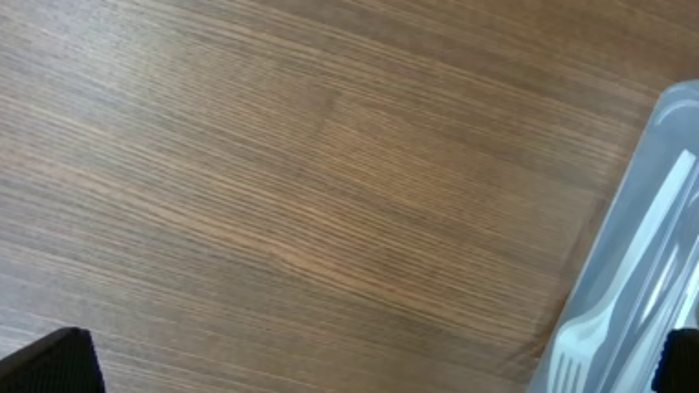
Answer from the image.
* **finger-to-white fork at (580, 336) gap:** 0.287 m.
